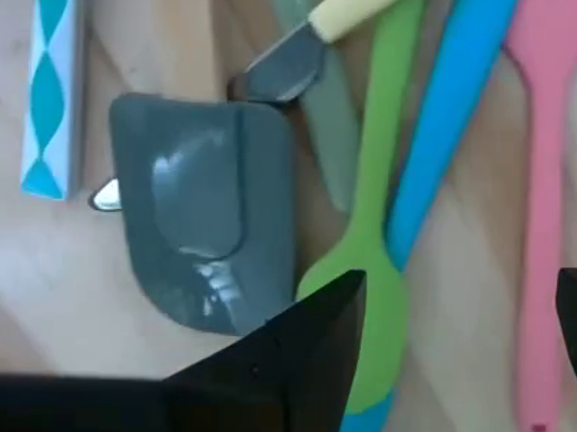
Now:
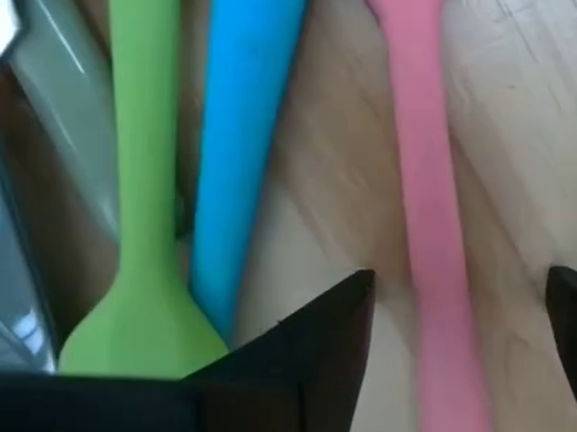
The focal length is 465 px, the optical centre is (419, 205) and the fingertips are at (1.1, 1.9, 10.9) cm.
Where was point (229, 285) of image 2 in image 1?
[409, 241]
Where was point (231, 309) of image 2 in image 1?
[408, 257]
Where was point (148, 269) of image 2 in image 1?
[366, 230]
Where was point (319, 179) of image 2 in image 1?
[472, 181]
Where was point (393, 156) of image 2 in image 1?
[523, 176]
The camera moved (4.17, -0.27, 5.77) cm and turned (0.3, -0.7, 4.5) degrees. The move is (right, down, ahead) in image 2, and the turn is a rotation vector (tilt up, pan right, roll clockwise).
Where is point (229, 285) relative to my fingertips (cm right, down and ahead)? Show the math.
Same point in image 1: (409, 241)
Lens distortion: small
Without the rotation = (409, 241) rotated by (-0.3, 0.7, -4.5) degrees = (418, 244)
Shift in x = 418 - 229 = 189 px
Pixels from centre = 418 - 419 = -1 px
Depth = (focal length × move right - pixels from centre × move ahead) / shift = (465 × 4.17 - (-1) × 5.77) / 189 = (1939.05 - (-5.77)) / 189 = 1944.82 / 189 = 10.3 cm
Right of the camera = (x - centre x) × depth / focal length = (229 - 419) × 10.3 / 465 = -4.2 cm
Down from the camera = (y - centre y) × depth / focal length = (285 - 205) × 10.3 / 465 = 1.8 cm
From the fingertips = (right, down, depth) - fingertips = (-4.2, 1.8, 10.3) - (1.1, 1.9, 10.9) = (-5.3, -0.1, -0.6) cm
If I closed now, would that point be between the fingertips? no
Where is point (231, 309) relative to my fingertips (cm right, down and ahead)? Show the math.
Same point in image 1: (408, 257)
Lens distortion: small
Without the rotation = (408, 257) rotated by (-0.3, 0.7, -4.5) degrees = (418, 260)
Shift in x = 418 - 231 = 187 px
Pixels from centre = 418 - 419 = -1 px
Depth = (focal length × move right - pixels from centre × move ahead) / shift = (465 × 4.17 - (-1) × 5.77) / 187 = (1939.05 - (-5.77)) / 187 = 1944.82 / 187 = 10.4 cm
Right of the camera = (x - centre x) × depth / focal length = (231 - 419) × 10.4 / 465 = -4.2 cm
Down from the camera = (y - centre y) × depth / focal length = (309 - 205) × 10.4 / 465 = 2.3 cm
From the fingertips = (right, down, depth) - fingertips = (-4.2, 2.3, 10.4) - (1.1, 1.9, 10.9) = (-5.3, 0.4, -0.5) cm
If I closed now, would that point be between the fingertips? no
